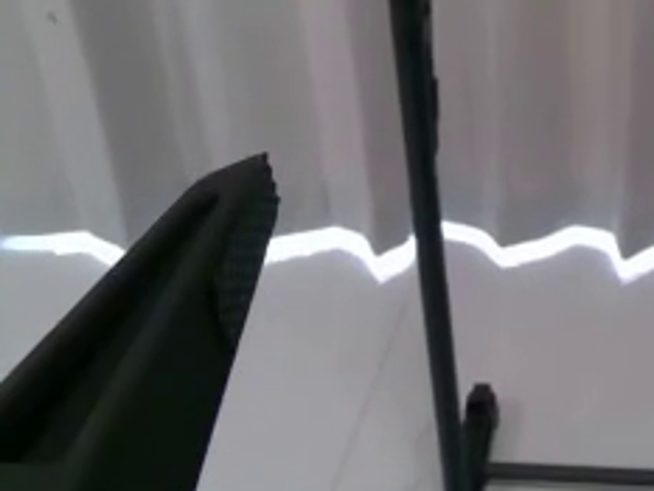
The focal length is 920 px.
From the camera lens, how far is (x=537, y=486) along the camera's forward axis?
100.0cm

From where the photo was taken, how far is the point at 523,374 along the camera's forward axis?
1160 millimetres

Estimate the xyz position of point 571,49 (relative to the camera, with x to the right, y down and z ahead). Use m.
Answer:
(0.335, -0.273, 1.226)

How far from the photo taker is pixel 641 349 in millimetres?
1161

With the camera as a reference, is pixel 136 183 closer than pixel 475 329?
No

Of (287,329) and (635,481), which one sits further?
(287,329)

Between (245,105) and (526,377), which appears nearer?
(526,377)

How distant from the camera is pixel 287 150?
1.427 m

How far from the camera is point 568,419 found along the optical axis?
1085 millimetres

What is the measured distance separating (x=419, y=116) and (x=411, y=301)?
64.5cm

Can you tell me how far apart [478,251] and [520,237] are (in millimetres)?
68

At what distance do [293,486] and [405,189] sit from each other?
50.2 centimetres

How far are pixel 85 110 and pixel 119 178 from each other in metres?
0.115

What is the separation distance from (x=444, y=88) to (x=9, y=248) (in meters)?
0.722

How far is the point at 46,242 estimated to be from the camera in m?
1.553

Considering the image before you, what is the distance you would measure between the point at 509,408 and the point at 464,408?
55mm

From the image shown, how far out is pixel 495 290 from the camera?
1.304 metres

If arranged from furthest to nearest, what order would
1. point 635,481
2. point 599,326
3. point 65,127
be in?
point 65,127 → point 599,326 → point 635,481

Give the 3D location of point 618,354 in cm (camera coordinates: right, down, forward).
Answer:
(37.9, 14.5, 115.9)

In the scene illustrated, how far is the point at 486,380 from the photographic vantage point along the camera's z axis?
3.817ft

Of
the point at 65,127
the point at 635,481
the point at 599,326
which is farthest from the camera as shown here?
the point at 65,127

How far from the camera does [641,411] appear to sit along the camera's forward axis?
3.532 ft

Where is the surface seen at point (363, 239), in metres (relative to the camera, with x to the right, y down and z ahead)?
(0.060, -0.009, 1.435)
